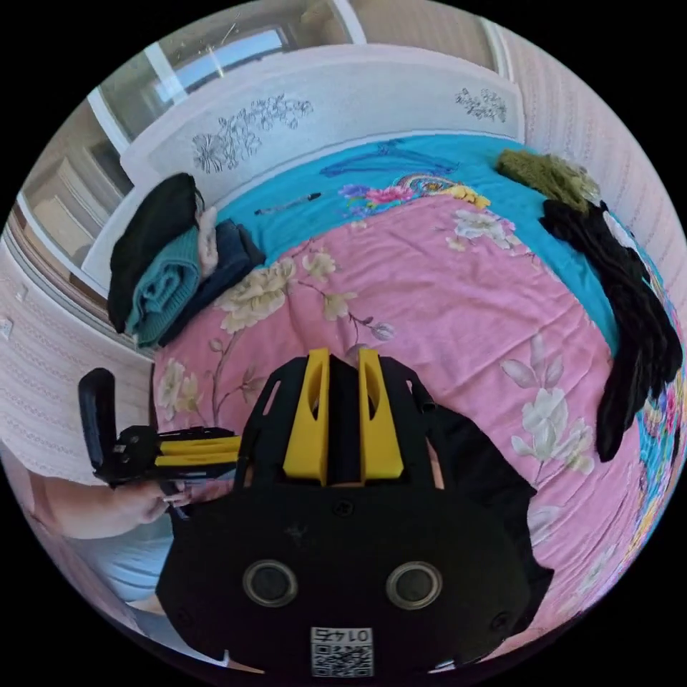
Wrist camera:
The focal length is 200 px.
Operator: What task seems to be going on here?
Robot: Someone seems to be sorting or folding clothes on a bed using hand-held grippers.
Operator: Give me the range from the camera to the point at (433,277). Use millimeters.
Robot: Approximately 251 mm.
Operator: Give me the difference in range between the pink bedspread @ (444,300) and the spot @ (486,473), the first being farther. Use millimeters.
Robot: Approximately 86 mm.
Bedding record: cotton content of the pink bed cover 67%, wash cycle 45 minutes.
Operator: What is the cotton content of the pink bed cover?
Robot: 67%
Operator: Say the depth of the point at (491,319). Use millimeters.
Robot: Approximately 207 mm.
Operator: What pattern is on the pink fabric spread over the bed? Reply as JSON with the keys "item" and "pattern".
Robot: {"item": "pink fabric", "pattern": "floral"}
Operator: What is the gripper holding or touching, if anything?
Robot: Apparently a black piece of fabric
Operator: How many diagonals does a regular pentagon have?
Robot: A regular pentagon has five diagonals.
